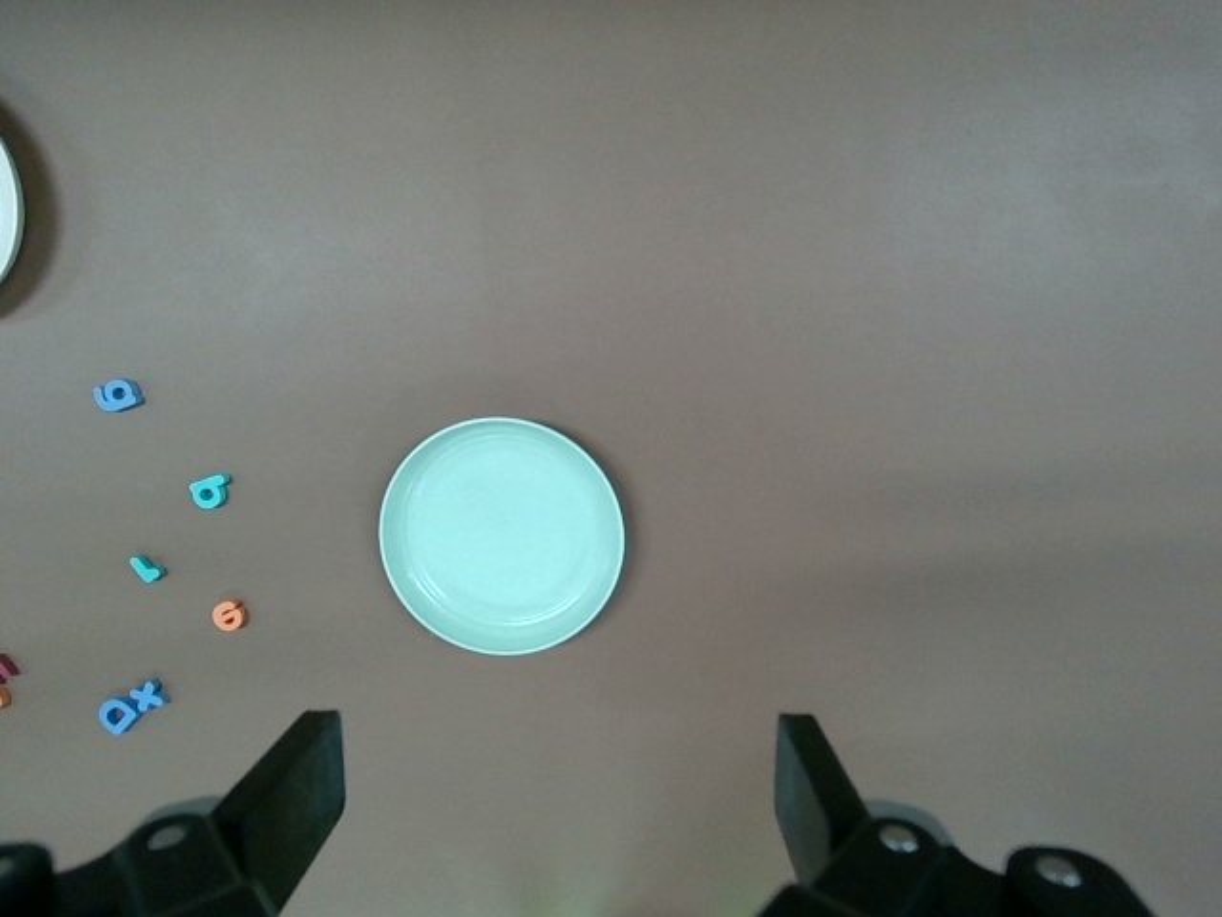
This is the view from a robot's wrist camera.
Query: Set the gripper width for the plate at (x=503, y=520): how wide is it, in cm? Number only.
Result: 19.7
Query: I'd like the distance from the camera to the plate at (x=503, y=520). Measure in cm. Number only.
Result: 61.2
